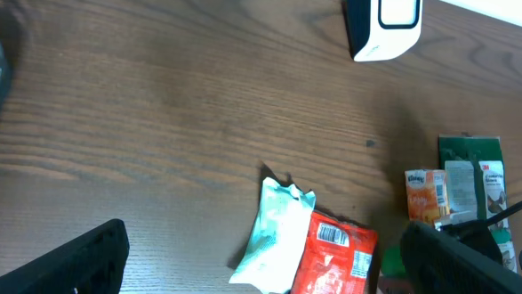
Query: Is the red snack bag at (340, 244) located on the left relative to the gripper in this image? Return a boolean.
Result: False
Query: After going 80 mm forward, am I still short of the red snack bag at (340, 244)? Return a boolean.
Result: True
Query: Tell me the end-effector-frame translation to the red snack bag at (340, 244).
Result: Right 99 mm / down 212 mm / forward 194 mm
